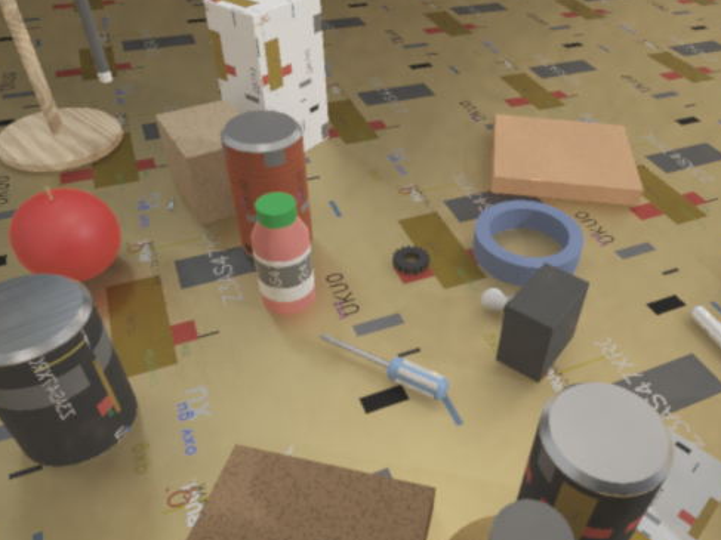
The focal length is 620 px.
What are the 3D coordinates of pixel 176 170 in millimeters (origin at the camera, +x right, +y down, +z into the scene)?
(-179, -98, 641)

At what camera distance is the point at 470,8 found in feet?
3.615

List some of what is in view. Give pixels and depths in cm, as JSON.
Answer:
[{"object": "can", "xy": [46, 367], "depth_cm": 36.7}, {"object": "box", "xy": [563, 160], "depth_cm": 66.8}, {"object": "screwdriver", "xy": [401, 372], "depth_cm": 45.4}]

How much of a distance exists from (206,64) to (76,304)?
0.614 metres

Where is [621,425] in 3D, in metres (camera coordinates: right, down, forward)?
(0.129, 0.077, 0.290)

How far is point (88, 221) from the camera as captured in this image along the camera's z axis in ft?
1.731

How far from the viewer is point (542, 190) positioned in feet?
2.119

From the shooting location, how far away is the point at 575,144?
69.5 centimetres

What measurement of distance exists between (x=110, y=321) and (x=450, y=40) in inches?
27.81

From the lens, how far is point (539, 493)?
0.304 meters

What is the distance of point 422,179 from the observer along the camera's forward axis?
0.681 metres

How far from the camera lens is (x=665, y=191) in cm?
65.7

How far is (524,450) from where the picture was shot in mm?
419
